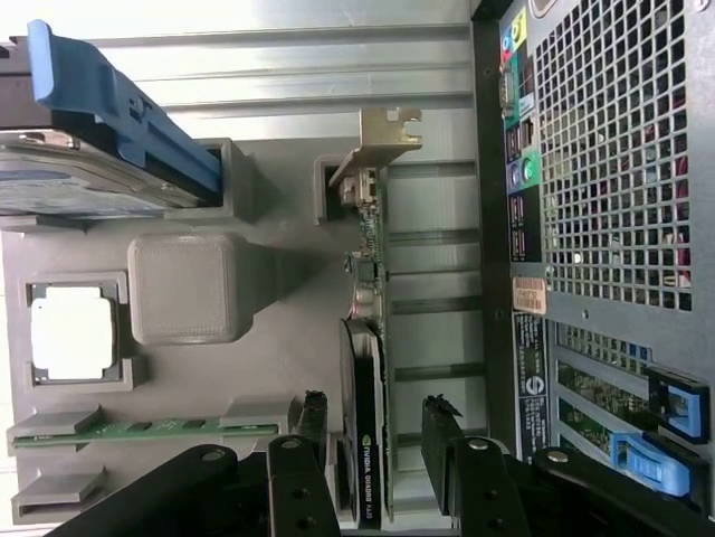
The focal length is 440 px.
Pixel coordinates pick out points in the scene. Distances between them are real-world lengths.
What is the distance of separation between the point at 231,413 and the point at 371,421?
0.314 ft

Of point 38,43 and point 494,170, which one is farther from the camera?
point 494,170

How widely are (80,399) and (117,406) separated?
0.020 m

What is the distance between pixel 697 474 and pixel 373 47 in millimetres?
243

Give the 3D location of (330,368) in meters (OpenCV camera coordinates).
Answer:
(-0.015, 0.054, 0.253)

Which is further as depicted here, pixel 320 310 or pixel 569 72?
pixel 320 310

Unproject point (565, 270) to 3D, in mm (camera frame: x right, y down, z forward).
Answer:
(88, -1, 183)

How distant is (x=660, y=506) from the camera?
79 millimetres

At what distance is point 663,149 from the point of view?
0.125 meters

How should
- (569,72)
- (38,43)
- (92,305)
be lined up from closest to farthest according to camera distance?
1. (38,43)
2. (569,72)
3. (92,305)

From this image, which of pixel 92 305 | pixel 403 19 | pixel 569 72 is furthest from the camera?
pixel 403 19

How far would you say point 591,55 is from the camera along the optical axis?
161 millimetres

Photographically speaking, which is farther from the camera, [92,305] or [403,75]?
[403,75]

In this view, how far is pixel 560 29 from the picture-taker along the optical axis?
178 mm

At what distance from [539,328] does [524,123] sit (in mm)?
109

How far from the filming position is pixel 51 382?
0.236 metres

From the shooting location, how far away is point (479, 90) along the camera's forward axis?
9.37 inches

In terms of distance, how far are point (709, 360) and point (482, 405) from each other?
159mm

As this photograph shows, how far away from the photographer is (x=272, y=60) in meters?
0.251

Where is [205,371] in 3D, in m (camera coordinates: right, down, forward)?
(-0.086, 0.056, 0.249)

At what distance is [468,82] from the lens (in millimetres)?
254

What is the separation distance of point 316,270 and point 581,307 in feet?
0.451

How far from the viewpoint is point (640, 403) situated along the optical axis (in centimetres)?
14.9
